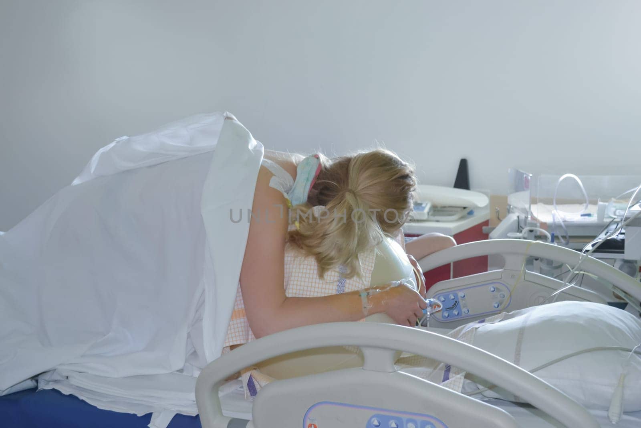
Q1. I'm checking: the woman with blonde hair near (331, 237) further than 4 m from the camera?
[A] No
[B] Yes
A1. [A] No

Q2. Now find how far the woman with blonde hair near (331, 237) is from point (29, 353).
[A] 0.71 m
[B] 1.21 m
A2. [A] 0.71 m

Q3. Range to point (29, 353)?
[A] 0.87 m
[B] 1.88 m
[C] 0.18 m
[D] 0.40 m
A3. [B] 1.88 m

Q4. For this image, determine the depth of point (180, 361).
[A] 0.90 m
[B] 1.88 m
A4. [B] 1.88 m

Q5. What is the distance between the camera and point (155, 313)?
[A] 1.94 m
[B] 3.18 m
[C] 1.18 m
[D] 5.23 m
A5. [A] 1.94 m

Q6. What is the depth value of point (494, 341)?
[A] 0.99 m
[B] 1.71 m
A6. [B] 1.71 m

